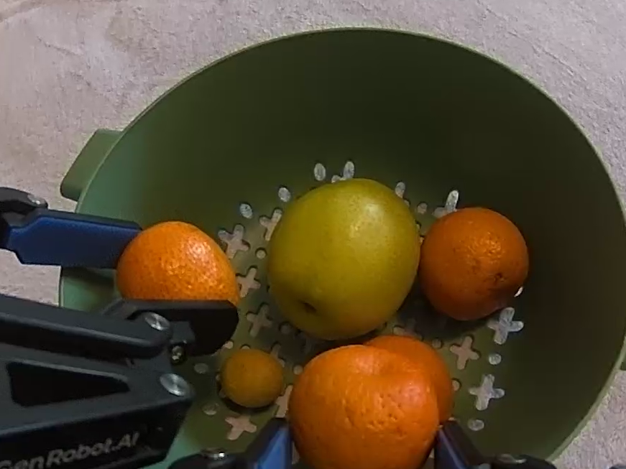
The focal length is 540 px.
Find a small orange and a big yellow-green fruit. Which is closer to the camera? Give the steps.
Small orange: at (362, 406), depth ~ 13.7 cm
Big yellow-green fruit: at (346, 245), depth ~ 19.6 cm
Comparison: 13.7 < 19.6
Closer to the camera: small orange
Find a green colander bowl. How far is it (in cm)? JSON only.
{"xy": [422, 115], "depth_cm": 23.4}
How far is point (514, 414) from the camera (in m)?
0.192
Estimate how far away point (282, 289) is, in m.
0.207
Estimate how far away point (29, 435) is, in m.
0.071
